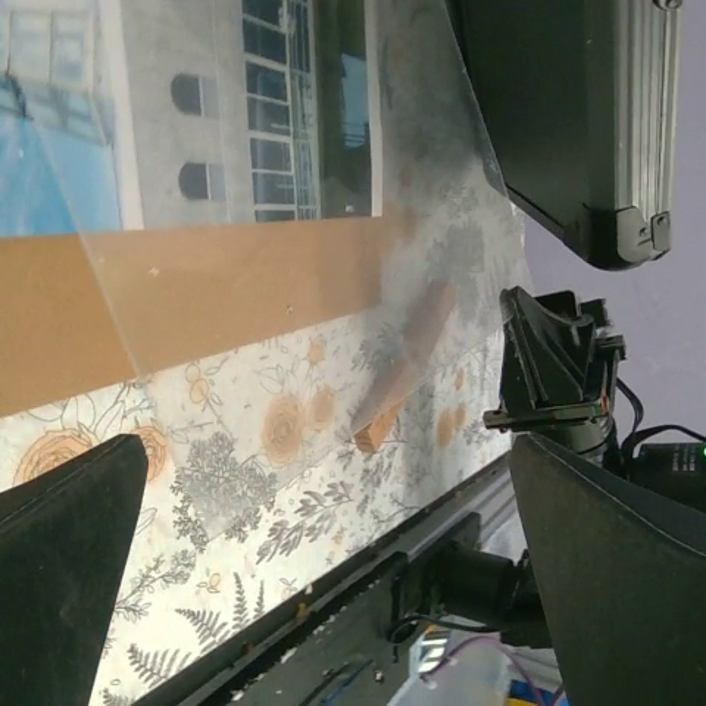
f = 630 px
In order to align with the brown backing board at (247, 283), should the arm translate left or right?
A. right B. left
B. left

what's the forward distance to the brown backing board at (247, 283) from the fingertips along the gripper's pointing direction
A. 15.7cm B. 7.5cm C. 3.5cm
A. 15.7cm

